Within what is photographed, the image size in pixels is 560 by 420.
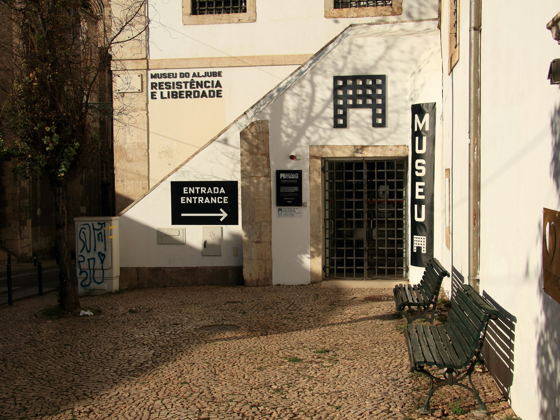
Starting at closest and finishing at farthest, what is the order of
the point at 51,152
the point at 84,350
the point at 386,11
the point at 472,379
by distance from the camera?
the point at 472,379 → the point at 84,350 → the point at 51,152 → the point at 386,11

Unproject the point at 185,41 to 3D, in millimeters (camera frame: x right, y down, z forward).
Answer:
(-2572, -4617, 14665)

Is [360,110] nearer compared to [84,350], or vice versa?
[84,350]

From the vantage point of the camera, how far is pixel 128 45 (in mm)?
14807

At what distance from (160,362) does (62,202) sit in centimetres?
384

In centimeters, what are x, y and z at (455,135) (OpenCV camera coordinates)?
(248, -105, 759)

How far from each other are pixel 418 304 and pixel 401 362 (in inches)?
48.0

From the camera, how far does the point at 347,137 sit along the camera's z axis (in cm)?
1045

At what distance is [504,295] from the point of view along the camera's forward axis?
487 centimetres

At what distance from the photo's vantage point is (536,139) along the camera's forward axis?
13.1 feet

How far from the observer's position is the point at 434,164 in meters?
9.37

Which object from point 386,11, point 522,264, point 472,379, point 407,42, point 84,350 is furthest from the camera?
point 386,11

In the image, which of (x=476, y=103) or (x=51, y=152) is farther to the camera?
(x=51, y=152)

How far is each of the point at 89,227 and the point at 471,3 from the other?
7880 mm

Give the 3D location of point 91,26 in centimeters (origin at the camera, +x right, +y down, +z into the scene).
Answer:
(-315, -307, 896)

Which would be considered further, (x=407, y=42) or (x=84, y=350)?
(x=407, y=42)

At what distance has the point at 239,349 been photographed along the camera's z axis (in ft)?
21.5

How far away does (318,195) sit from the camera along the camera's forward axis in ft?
34.5

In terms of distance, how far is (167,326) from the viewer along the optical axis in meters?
7.86

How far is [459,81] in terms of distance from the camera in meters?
7.20

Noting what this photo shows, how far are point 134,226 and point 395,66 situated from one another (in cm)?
617

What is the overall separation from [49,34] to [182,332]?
4976mm

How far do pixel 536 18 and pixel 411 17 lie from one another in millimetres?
11183
